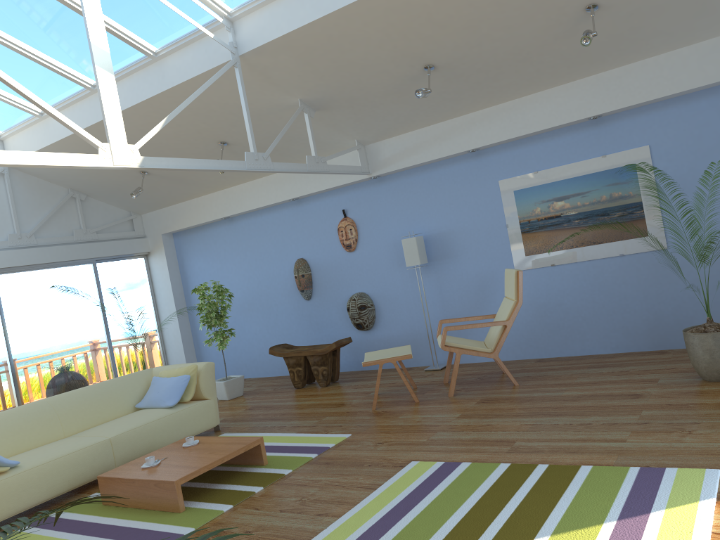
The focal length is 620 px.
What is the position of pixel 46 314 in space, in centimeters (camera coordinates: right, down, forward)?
(-389, 55, 774)

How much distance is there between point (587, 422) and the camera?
407 centimetres

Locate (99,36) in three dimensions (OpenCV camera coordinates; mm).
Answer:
(-1771, -1584, 4238)

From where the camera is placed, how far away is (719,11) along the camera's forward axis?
4.74m

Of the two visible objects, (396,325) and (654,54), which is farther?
(396,325)

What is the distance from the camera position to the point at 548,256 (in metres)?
6.15

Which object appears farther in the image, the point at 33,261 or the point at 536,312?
the point at 33,261

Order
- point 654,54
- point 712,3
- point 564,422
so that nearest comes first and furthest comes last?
point 564,422, point 712,3, point 654,54

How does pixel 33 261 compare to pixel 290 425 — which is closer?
pixel 290 425

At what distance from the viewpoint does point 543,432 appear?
13.2 ft

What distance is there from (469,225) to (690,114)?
2.25m

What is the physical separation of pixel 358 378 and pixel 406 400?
152 centimetres

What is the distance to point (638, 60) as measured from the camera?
5336mm

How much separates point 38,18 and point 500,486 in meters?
5.36

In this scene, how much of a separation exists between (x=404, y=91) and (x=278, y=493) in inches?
149

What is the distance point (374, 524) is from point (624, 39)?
14.0 ft

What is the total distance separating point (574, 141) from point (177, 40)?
3.81 m

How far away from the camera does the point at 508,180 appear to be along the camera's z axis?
20.6ft

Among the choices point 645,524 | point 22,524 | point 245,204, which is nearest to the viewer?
point 22,524

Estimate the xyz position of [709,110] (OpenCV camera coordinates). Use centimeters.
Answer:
(295, -135, 527)

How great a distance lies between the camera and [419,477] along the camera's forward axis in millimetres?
3633

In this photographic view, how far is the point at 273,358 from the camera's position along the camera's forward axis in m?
8.29

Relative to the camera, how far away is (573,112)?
18.6ft
